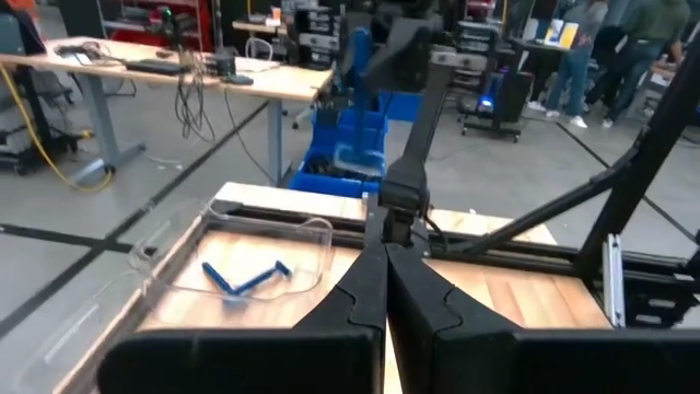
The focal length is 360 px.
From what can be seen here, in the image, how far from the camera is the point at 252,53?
292.6 cm

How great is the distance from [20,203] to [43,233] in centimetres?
38.7

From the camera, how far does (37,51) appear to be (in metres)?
1.930

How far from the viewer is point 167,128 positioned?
122.58 inches

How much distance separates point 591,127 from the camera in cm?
428.9

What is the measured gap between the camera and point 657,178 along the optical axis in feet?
10.538

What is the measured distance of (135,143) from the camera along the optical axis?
2703 mm

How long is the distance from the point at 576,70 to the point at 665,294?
12.165 feet

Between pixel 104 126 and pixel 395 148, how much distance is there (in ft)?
7.252

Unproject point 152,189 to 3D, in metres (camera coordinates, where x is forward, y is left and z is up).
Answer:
(2.290, 1.304, 0.068)

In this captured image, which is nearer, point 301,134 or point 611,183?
point 611,183

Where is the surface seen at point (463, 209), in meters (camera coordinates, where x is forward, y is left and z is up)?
(2.445, -0.761, -0.063)

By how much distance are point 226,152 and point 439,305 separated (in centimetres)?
298.7

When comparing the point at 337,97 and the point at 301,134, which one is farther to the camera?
the point at 301,134

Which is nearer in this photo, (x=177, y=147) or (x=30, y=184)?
(x=30, y=184)

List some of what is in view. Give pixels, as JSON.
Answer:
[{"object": "clear bin", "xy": [312, 236]}]

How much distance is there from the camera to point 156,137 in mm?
2942

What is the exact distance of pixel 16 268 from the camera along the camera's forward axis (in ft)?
5.289
